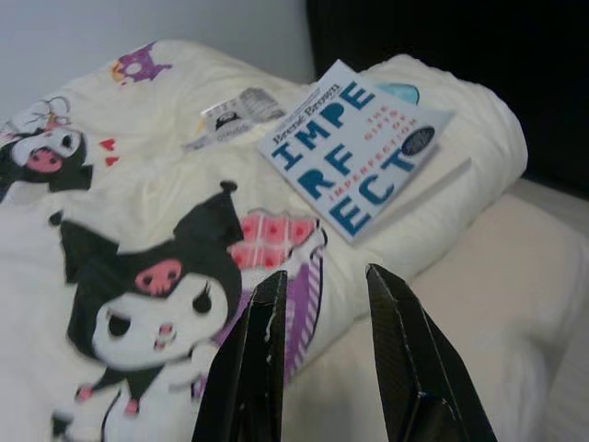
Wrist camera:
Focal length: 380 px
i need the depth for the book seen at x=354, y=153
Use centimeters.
about 38.3 centimeters
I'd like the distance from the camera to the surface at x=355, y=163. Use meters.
about 0.375 meters
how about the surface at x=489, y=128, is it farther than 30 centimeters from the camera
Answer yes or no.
yes
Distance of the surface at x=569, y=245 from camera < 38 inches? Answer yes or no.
yes
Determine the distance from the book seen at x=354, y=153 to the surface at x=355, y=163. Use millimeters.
about 14 millimeters
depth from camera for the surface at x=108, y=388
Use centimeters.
about 27.2 centimeters
